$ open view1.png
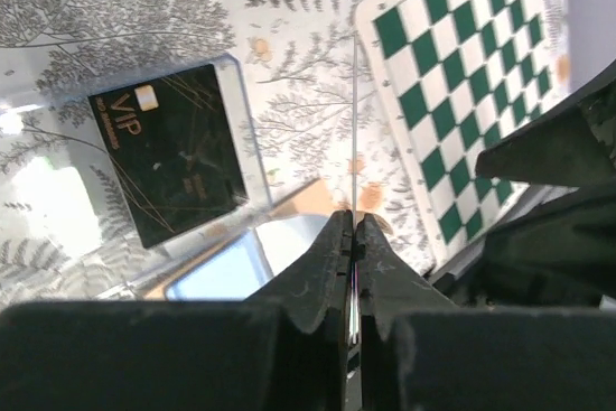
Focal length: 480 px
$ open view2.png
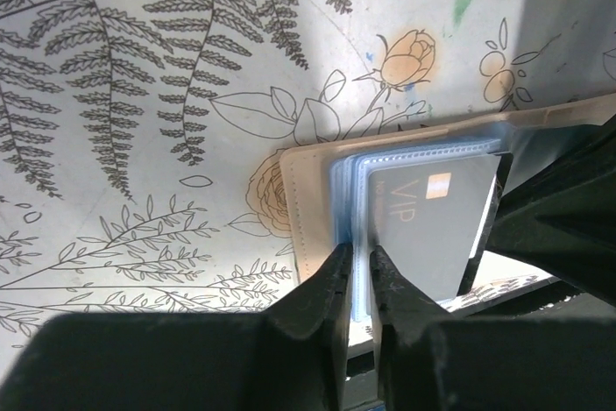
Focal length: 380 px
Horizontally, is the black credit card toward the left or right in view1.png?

Left.

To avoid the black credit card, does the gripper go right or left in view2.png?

Left.

